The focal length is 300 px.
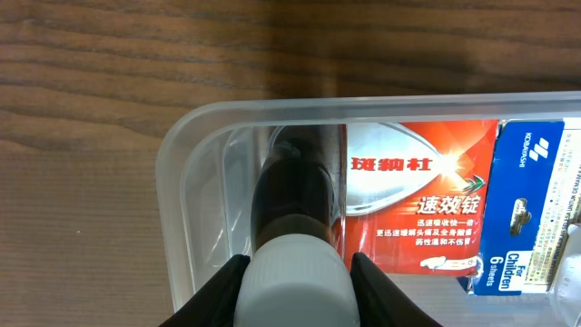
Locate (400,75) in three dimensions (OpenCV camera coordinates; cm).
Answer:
(5.8, -4.7, 15.8)

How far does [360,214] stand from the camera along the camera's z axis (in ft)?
0.457

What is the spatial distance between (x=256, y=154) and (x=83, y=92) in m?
0.102

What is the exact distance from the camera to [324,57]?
0.513ft

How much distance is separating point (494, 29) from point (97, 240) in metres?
0.264

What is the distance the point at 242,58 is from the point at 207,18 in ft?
0.087

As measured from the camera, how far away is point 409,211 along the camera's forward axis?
136 millimetres

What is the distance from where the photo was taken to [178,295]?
20.3 cm

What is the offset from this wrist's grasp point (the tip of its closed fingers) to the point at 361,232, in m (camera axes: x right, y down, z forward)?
(0.034, -0.001, 0.047)

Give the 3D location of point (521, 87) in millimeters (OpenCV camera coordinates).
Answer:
(125, -42, 159)

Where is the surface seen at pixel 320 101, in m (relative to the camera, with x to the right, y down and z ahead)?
(0.015, -0.034, 0.161)

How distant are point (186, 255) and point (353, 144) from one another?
0.134 meters

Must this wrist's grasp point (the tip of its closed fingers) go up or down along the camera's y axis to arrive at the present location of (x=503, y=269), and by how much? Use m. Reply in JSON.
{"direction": "down", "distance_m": 0.022}

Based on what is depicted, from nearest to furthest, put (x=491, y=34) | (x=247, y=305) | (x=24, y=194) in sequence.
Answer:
(x=247, y=305), (x=491, y=34), (x=24, y=194)

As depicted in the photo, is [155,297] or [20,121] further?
[155,297]

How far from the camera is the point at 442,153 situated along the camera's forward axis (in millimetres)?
128

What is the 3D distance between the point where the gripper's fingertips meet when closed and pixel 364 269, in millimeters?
28

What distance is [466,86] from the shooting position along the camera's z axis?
15.9cm

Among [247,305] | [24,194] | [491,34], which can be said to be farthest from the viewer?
[24,194]

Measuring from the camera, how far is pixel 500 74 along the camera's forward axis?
0.157 meters

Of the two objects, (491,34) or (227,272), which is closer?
(227,272)

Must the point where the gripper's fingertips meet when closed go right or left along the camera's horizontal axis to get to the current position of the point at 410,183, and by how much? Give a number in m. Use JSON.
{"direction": "right", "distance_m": 0.054}

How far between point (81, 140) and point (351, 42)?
164 millimetres

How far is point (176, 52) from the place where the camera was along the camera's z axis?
15.7 centimetres

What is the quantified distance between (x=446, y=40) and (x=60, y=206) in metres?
0.246

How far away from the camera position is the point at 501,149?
0.435 feet

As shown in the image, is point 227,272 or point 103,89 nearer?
point 227,272
